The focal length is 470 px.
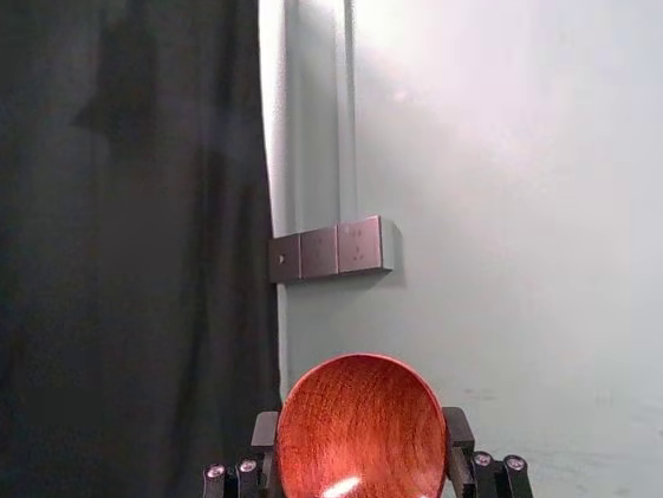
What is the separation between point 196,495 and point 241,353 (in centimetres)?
25.6

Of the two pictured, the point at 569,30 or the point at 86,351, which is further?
the point at 86,351

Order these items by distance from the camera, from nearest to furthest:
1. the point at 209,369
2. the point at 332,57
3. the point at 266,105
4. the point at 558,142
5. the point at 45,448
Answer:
the point at 558,142 < the point at 45,448 < the point at 209,369 < the point at 332,57 < the point at 266,105

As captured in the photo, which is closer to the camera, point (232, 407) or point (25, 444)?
point (25, 444)

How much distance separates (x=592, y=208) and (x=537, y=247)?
0.08 metres

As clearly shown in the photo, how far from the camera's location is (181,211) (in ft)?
2.84

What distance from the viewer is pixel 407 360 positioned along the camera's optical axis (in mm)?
745

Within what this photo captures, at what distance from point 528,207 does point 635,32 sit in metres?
0.25

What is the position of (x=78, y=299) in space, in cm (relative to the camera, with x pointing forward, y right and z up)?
(74.8, -41.2, -8.3)

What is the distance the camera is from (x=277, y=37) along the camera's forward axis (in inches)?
40.58

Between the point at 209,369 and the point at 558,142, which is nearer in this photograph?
the point at 558,142

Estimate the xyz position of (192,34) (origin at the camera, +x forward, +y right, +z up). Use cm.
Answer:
(92.1, -27.7, 42.4)

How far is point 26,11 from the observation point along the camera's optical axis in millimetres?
752

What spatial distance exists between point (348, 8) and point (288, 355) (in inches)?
27.07

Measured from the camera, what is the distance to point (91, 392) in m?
0.74

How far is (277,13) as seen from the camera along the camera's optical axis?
40.94 inches

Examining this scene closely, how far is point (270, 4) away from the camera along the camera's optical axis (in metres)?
1.05

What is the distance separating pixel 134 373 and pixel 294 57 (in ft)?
2.32

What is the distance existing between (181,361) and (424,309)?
440mm

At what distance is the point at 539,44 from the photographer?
668mm

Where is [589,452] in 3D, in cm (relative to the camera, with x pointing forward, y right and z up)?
(57.1, 31.9, -25.2)

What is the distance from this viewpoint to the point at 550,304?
24.33 inches

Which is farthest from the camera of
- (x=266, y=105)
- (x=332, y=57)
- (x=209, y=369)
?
(x=266, y=105)
